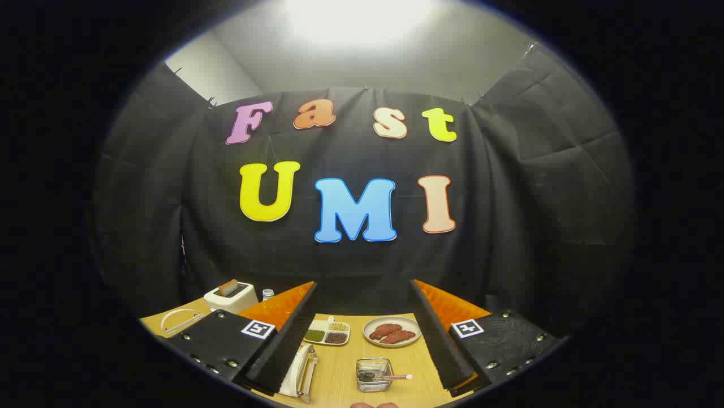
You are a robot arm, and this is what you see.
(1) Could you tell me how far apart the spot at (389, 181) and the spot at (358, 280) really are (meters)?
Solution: Approx. 0.497 meters.
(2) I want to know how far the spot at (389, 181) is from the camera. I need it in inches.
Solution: Approx. 30.6 inches.
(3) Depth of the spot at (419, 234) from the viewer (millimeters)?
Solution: Approx. 767 millimeters.
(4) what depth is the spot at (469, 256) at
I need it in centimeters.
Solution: Approx. 75.8 centimeters.
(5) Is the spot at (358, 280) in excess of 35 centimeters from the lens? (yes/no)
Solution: Yes.
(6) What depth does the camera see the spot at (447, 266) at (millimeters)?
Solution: Approx. 755 millimeters.
